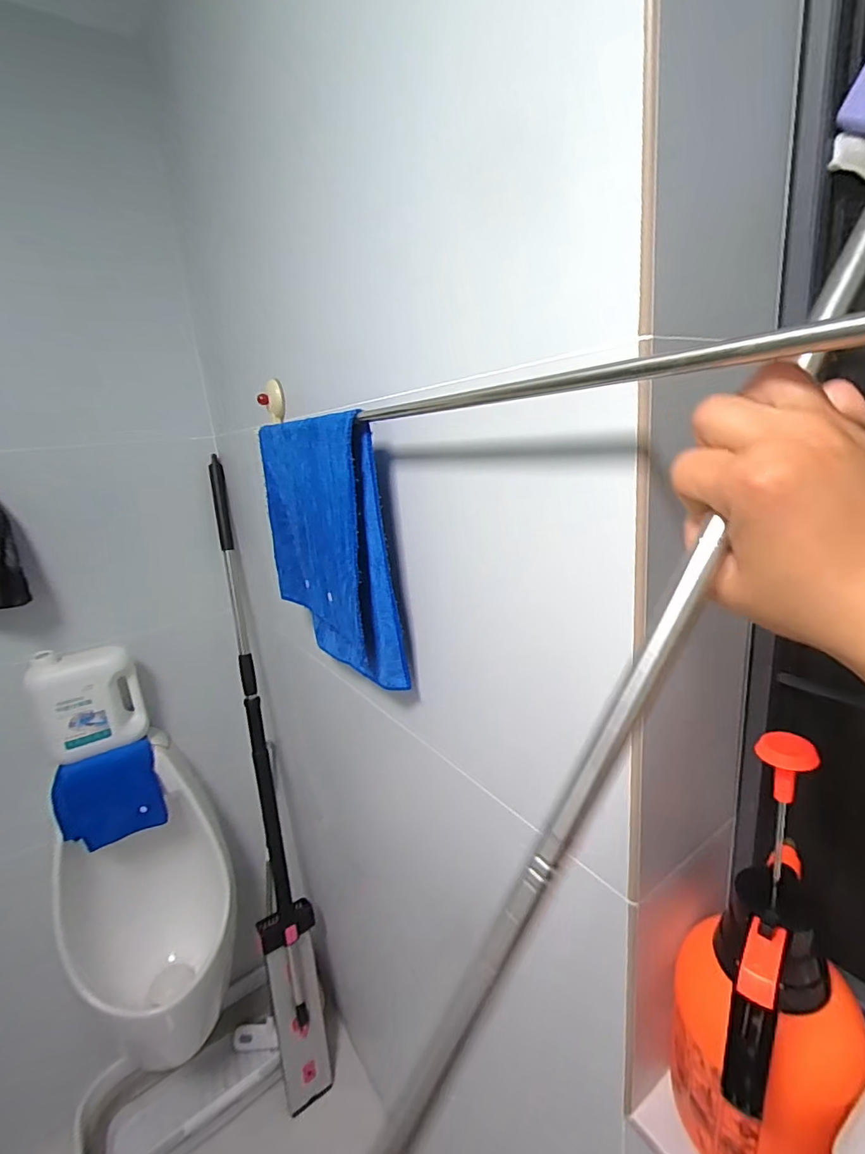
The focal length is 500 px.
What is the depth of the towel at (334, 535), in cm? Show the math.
Edges: (333, 413), (380, 688)
Real size ≈ 32.9 cm
Size in pixels = √((380 - 333)² + (688 - 413)²) = 279 px
Depth = focal length · real size / size in pixels = 500 · 32.9 / 279 = 59.0 cm
